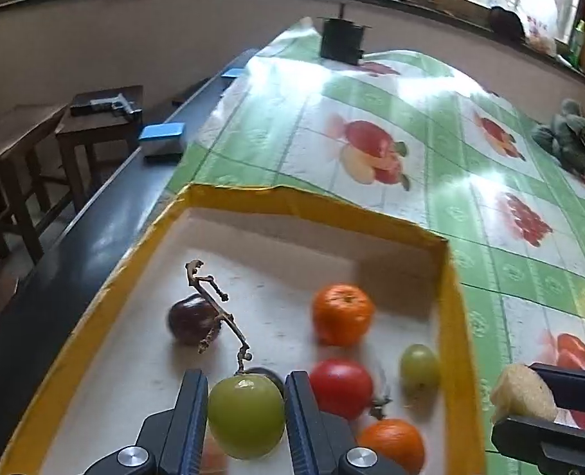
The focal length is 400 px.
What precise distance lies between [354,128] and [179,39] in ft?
3.819

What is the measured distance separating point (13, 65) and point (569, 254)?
190.1cm

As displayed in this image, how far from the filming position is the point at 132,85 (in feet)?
4.513

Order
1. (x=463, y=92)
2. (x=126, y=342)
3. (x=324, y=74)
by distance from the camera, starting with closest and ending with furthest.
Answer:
(x=126, y=342), (x=324, y=74), (x=463, y=92)

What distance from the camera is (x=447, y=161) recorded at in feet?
1.410

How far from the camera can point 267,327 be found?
9.00 inches

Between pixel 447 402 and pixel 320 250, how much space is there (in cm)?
13.8

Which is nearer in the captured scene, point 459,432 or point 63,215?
point 459,432

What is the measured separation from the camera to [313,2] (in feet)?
3.843

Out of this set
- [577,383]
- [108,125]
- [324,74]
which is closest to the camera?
[577,383]

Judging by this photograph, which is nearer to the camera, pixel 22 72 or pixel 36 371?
pixel 36 371

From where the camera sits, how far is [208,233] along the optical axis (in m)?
0.275

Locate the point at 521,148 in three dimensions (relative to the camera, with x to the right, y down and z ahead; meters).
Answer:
(0.360, -0.148, 0.537)

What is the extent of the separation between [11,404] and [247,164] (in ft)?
0.832

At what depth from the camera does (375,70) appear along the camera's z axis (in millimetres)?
489

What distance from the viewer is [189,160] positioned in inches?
12.22

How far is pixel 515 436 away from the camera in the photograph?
4.61 inches

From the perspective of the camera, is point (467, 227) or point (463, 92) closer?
point (467, 227)

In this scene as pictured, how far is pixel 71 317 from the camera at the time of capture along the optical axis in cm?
21.5

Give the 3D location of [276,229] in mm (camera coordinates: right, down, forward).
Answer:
(-11, -6, 279)

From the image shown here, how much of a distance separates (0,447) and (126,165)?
0.277 m

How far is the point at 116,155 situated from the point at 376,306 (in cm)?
146.3

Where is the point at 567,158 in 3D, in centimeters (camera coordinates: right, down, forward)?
(45.6, -14.5, 53.1)
